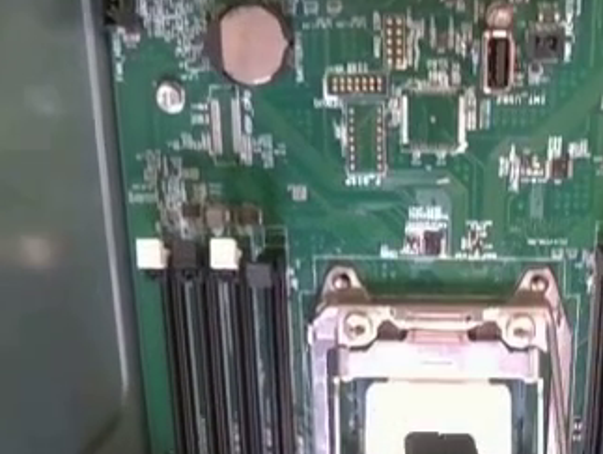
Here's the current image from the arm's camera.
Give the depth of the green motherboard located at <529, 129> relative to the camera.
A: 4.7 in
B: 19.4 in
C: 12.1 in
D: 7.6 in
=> D
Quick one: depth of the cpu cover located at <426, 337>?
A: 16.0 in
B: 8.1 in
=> B
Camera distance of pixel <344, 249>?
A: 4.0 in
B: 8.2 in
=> B
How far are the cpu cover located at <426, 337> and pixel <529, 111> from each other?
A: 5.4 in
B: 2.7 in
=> B
